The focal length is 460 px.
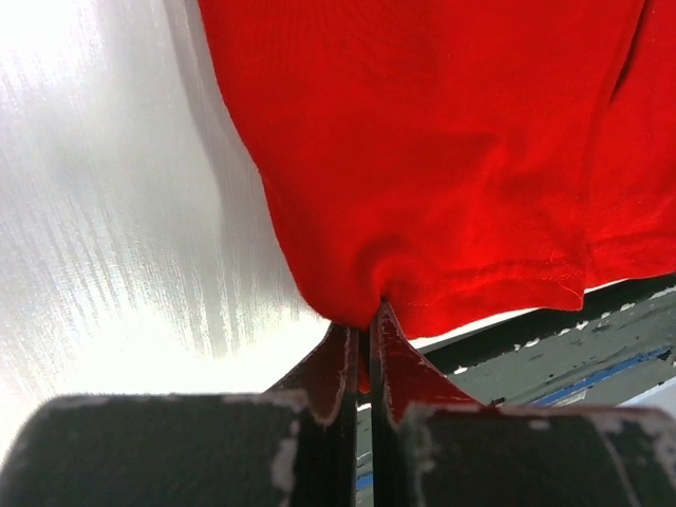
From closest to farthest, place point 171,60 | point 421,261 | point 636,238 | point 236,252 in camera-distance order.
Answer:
point 171,60
point 236,252
point 421,261
point 636,238

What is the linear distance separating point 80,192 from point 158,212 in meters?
0.016

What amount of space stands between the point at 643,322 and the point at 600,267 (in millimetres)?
107

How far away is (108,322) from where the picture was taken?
4.68 inches

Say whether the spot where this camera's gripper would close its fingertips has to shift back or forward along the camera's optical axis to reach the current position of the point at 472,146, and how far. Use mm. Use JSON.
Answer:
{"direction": "back", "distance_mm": 23}

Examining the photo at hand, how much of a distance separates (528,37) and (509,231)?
6.1 cm

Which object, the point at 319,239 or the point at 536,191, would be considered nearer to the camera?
the point at 319,239

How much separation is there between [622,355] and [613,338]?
0.031m

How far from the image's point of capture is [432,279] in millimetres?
149

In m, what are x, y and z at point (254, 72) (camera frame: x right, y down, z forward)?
(-0.017, -0.037, 0.095)

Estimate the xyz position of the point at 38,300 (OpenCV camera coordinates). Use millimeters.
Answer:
(-68, 11, 108)

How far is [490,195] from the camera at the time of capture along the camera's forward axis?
0.140 meters

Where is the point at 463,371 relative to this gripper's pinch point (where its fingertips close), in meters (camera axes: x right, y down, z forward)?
(0.047, 0.034, 0.053)

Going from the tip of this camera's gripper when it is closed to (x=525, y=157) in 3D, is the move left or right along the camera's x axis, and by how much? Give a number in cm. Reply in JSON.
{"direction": "right", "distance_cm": 4.8}

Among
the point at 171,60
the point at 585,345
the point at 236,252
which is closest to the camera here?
the point at 171,60

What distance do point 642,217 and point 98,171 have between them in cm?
18.8

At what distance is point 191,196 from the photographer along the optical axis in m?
0.108

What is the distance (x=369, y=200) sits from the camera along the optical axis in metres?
0.123

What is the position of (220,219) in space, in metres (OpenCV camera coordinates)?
(-0.028, -0.008, 0.114)

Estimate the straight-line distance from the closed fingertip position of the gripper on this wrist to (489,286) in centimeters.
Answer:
4.7

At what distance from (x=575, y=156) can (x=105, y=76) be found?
131 millimetres

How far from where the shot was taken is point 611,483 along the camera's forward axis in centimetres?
2.9

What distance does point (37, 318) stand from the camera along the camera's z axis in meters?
0.111

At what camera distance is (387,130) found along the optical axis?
4.51 inches

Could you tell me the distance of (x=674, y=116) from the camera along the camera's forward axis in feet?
0.494

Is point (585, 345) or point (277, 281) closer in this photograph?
point (277, 281)
